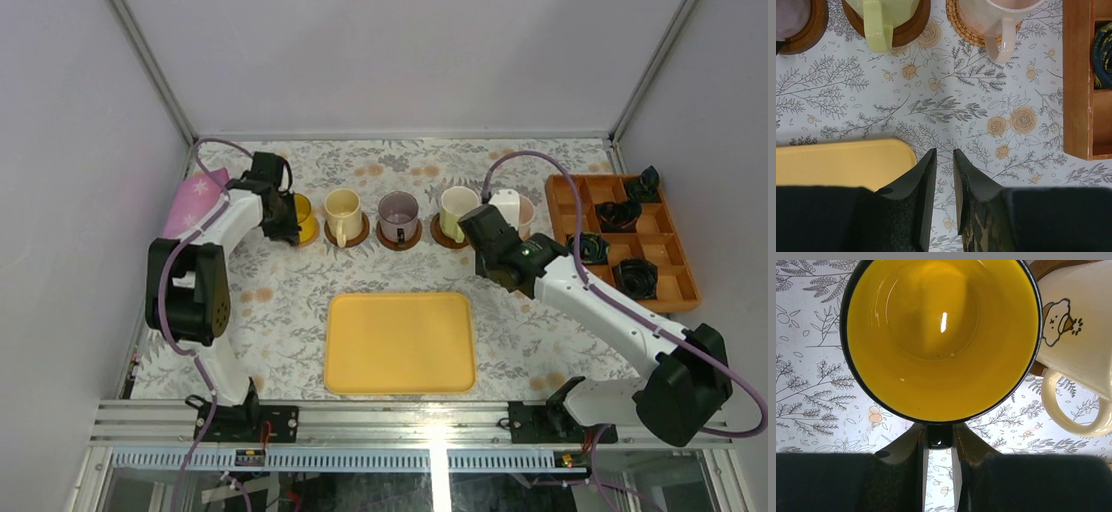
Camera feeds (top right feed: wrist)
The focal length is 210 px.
the brown coaster seen at (910, 28) L-R distance from jaws (inches) ... 1.8 to the left
fingertips to the orange compartment box seen at (1077, 79) (inches) ... 8.9
the flat yellow tray seen at (839, 162) horizontal offset from tool tip (inches) ... 5.7 to the left
